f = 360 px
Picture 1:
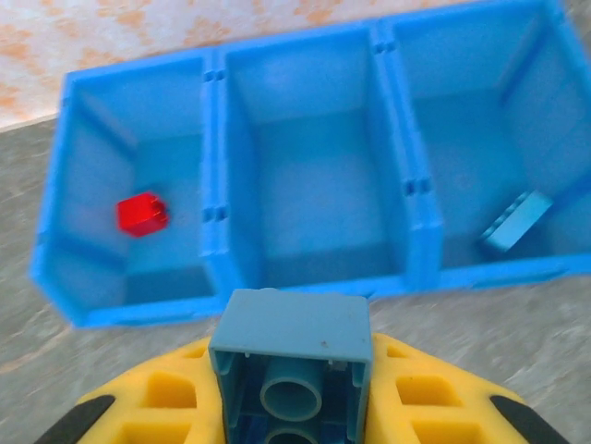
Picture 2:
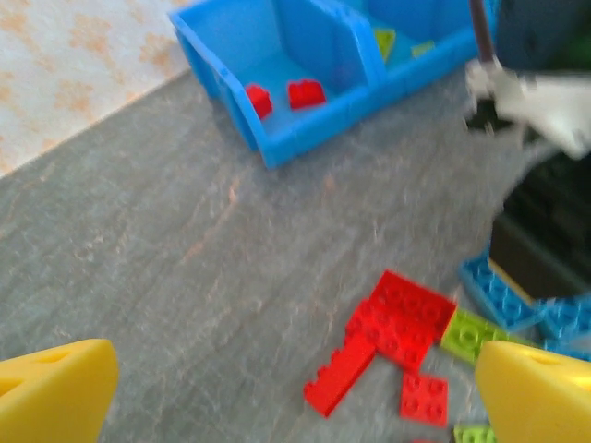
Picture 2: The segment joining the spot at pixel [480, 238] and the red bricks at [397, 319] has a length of 12.2 cm.
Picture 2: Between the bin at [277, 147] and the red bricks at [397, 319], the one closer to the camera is the red bricks.
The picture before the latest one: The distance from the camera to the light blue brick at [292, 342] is 7.0 cm.
